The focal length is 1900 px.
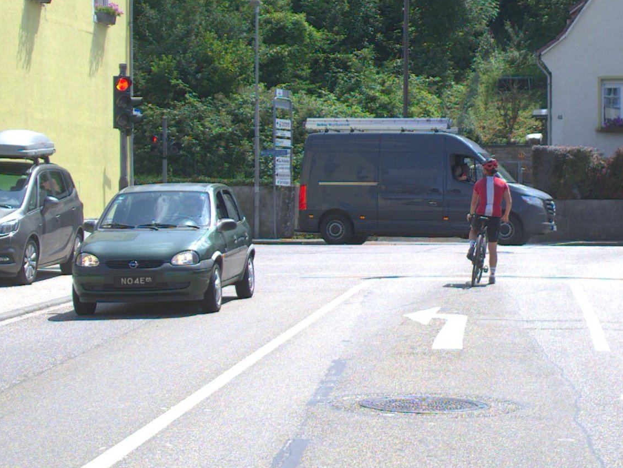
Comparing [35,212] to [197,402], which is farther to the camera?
[35,212]

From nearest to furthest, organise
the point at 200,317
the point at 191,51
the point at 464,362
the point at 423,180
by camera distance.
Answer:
the point at 464,362
the point at 200,317
the point at 423,180
the point at 191,51

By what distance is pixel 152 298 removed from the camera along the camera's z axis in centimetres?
2050

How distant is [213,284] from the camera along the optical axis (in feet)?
67.6

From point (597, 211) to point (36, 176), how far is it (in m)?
26.1

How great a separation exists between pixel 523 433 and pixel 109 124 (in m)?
25.5

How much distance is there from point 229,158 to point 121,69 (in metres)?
17.6

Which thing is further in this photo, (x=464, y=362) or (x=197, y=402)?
(x=464, y=362)

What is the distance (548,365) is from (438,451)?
4847mm

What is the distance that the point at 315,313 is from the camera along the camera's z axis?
67.9 feet

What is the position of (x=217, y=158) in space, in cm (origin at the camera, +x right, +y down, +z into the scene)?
(-270, -215, 5460)

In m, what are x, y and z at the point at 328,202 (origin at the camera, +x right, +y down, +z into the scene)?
(0.39, -0.72, 43.88)

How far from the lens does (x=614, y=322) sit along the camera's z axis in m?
19.5

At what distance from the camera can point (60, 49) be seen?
33263 millimetres

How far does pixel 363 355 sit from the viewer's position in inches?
632

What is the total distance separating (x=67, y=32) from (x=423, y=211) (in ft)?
40.1

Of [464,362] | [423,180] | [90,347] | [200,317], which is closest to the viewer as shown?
[464,362]

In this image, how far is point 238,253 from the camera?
824 inches

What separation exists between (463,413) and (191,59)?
4643 cm

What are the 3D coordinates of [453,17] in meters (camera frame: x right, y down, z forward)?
(5.65, -8.53, 75.40)

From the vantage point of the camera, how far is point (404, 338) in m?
17.3

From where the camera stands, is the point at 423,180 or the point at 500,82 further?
the point at 500,82

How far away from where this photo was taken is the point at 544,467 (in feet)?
33.7
